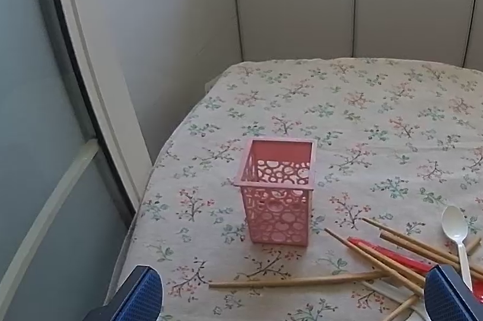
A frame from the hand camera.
Do you think the wooden chopstick at (406, 305) or the pink perforated holder is closer to the camera? Use a full sentence. Answer: Weighing the wooden chopstick at (406, 305) against the pink perforated holder for camera distance, the nearer is the wooden chopstick.
Any idea how wide the pink perforated holder is? Tell me briefly. Answer: The width of the pink perforated holder is 2.8 inches.
The length of the pink perforated holder is what? Use a full sentence. Answer: The estimated length of the pink perforated holder is 4.8 inches.
